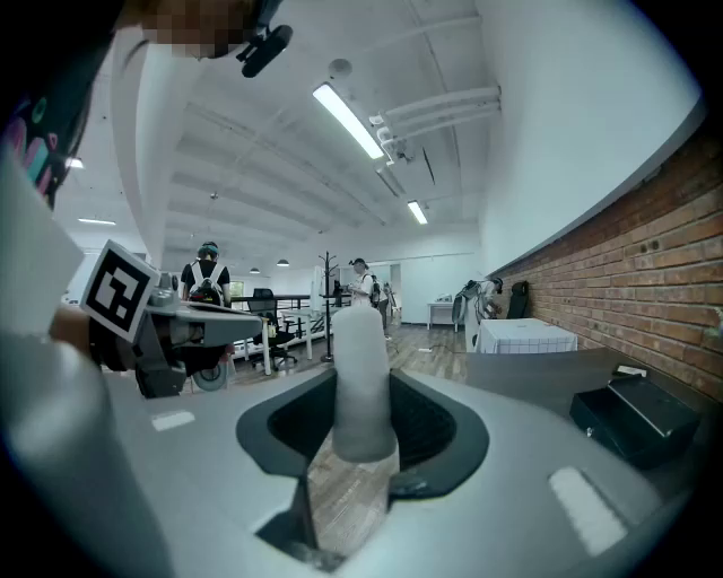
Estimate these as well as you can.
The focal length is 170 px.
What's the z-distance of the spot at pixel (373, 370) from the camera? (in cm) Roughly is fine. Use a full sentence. The spot at pixel (373, 370) sits 9 cm from the camera.
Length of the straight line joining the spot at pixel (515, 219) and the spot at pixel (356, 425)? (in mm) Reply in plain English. Straight-line distance, the spot at pixel (515, 219) to the spot at pixel (356, 425): 2219 mm.
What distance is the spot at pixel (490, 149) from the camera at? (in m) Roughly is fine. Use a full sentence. In this image, the depth of the spot at pixel (490, 149) is roughly 1.57 m.
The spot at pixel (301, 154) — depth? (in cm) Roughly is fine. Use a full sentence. Relative to the camera, the spot at pixel (301, 154) sits at a depth of 234 cm.
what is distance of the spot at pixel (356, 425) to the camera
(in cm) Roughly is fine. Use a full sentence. The spot at pixel (356, 425) has a depth from the camera of 8 cm.
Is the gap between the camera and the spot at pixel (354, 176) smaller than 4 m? Yes.
